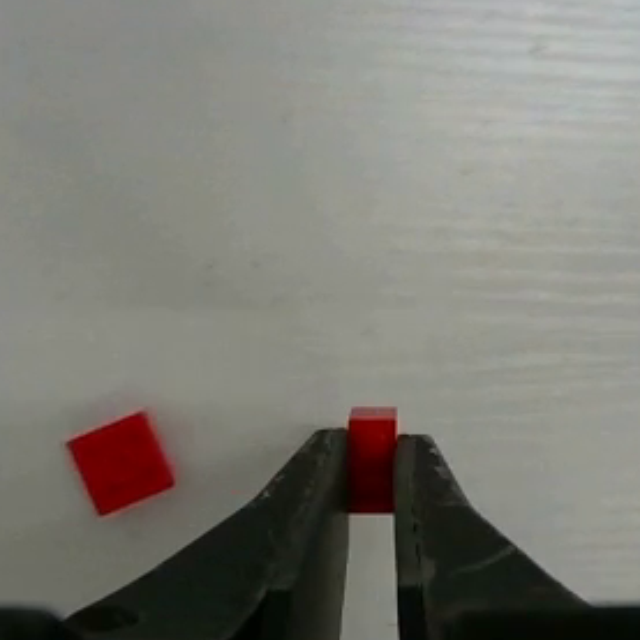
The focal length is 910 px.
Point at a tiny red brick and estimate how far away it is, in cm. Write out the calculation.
Position in the image: (373, 426)
Opposite edges: (373, 407), (373, 511)
Size in the image = 511 - 407 = 104 px
Physical size ≈ 1.8 cm
Distance = focal length × physical size / size in the image = 910 × 1.8 / 104 = 15.8 cm
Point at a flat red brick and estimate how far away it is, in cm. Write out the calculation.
Position in the image: (123, 465)
Opposite edges: (82, 480), (163, 446)
Size in the image = √((163 - 82)² + (480 - 446)²) = 88 px
Physical size ≈ 1.7 cm
Distance = focal length × physical size / size in the image = 910 × 1.7 / 88 = 17.6 cm
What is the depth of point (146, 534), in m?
0.178
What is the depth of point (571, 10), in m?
0.176
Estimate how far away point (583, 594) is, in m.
0.188
